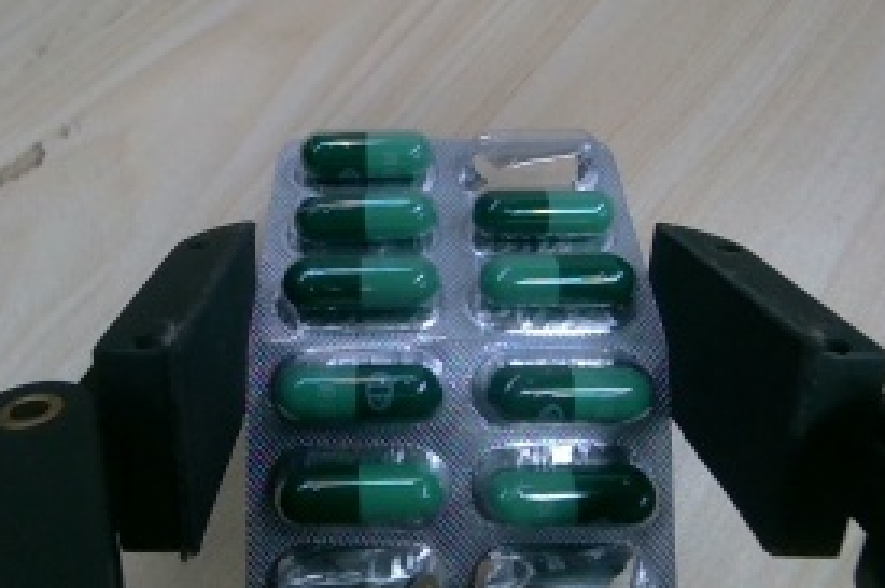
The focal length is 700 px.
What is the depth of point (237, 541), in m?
0.119
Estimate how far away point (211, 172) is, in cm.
16.2
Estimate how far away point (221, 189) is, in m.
0.160
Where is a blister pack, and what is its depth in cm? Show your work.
Location: (460, 395)
Endpoints: (250, 373), (666, 373)
Span in the image = 666 - 250 = 416 px
Physical span ≈ 5.1 cm
Distance = focal length × physical span / span in the image = 700 × 5.1 / 416 = 8.6 cm
